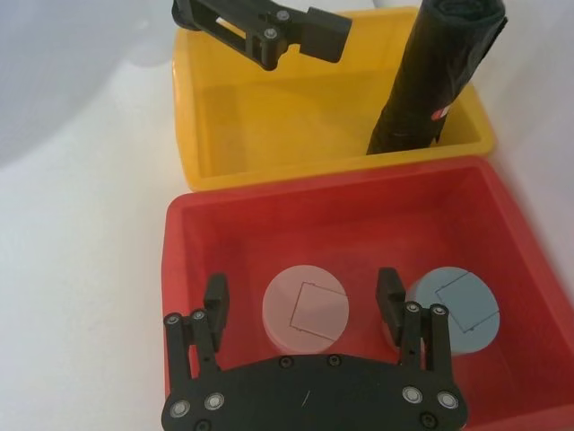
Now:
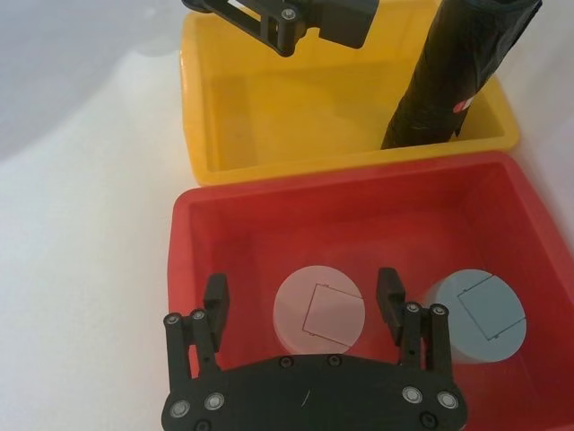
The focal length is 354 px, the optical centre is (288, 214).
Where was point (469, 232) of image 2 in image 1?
[450, 233]
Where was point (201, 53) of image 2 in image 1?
[192, 64]
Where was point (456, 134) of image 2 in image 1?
[436, 140]
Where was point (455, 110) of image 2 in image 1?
[433, 118]
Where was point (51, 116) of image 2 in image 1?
[46, 125]
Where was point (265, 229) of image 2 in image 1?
[256, 232]
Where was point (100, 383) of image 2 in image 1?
[95, 384]
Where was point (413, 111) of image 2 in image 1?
[394, 119]
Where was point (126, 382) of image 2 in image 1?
[121, 382]
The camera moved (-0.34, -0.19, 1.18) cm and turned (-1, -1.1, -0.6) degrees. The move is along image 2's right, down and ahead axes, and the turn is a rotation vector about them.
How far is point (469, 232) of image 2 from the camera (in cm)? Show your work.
Same point in image 1: (450, 233)
Lens distortion: small
Without the rotation = (450, 233) rotated by (1, 1.1, 0.6) degrees = (458, 229)
Disparity in x = 458 - 469 = -11 px
Pixels from centre = 458 - 288 = 170 px
Depth = (focal length · move right - pixels from centre · move ahead) / disparity = (354 · (-0.34) - 170 · 1.18) / (-11) = (-120.36 - 200.6) / (-11) = -320.96 / (-11) = 29.2 cm
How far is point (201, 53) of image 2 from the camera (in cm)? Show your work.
Same point in image 1: (192, 64)
Lens distortion: small
Without the rotation = (192, 64) rotated by (1, 1.1, 0.6) degrees = (200, 56)
Disparity in y = 56 - 53 = 3 px, too small to triangulate
Estimated depth ≈ 29.7 cm
